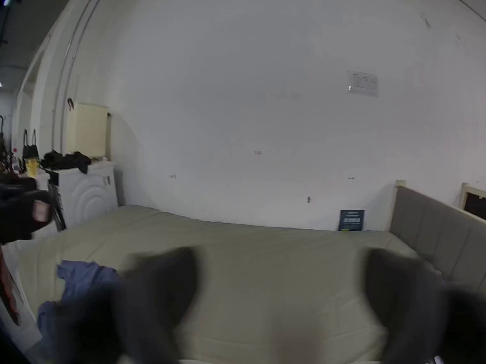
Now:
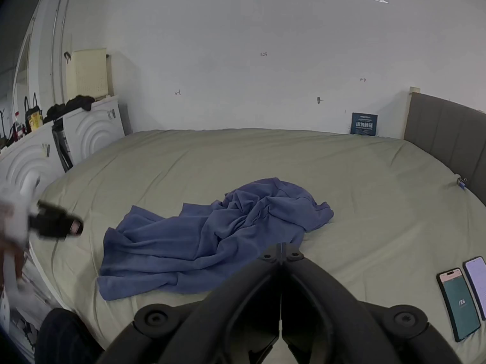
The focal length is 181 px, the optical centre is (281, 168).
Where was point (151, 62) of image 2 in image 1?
[150, 139]
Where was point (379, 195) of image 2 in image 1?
[360, 310]
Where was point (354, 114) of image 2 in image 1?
[342, 211]
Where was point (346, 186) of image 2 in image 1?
[331, 303]
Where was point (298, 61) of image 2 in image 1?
[290, 162]
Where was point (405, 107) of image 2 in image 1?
[391, 200]
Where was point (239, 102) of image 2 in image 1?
[233, 197]
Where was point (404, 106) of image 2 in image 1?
[390, 199]
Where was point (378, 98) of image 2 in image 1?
[365, 194]
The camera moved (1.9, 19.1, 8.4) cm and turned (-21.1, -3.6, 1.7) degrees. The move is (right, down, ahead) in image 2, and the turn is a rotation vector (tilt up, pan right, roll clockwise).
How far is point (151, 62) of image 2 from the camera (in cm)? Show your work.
Match in image 1: (150, 139)
Lens distortion: too large to triangulate
Estimated depth ≈ 100.1 cm
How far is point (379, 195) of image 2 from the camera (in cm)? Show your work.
Match in image 1: (360, 310)
Lens distortion: too large to triangulate
Estimated depth ≈ 47.4 cm
